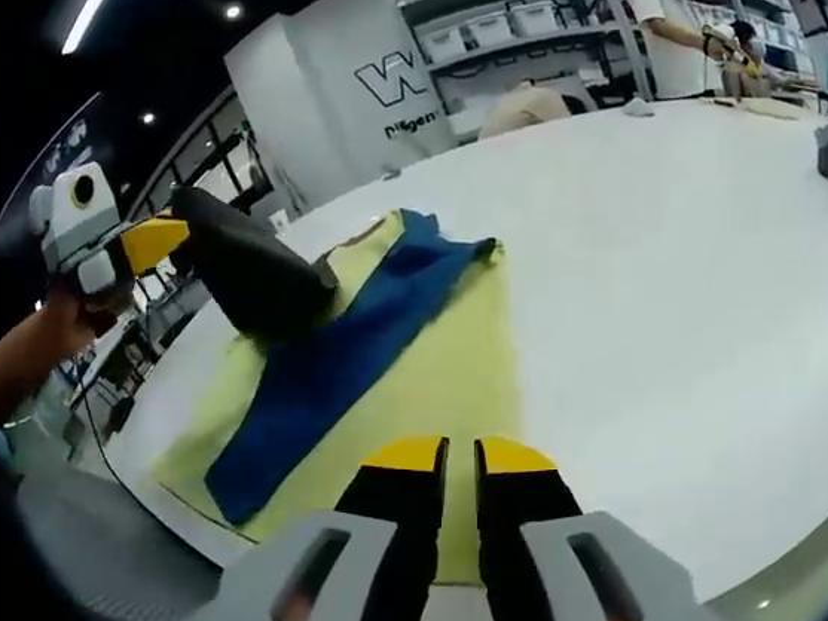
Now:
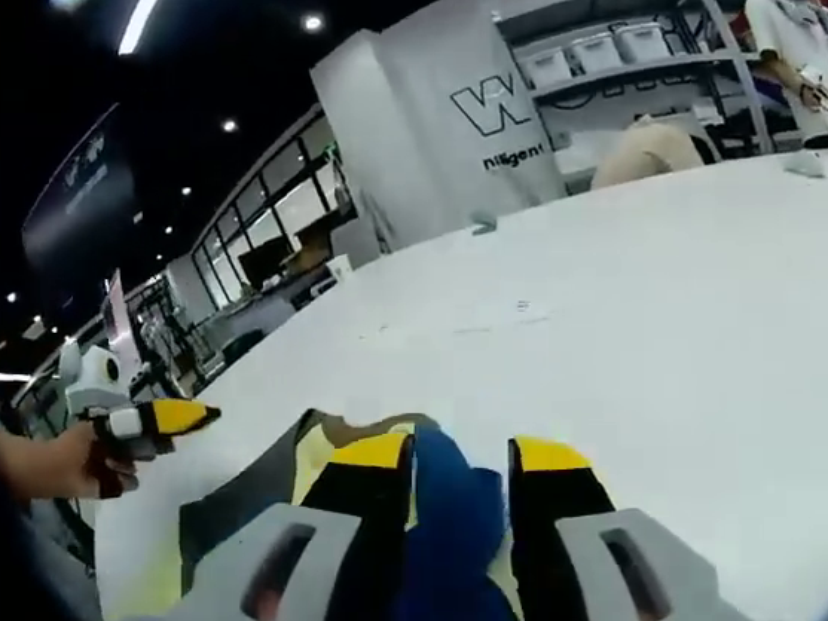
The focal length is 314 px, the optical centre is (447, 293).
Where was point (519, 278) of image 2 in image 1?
[410, 208]
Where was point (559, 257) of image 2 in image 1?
[441, 192]
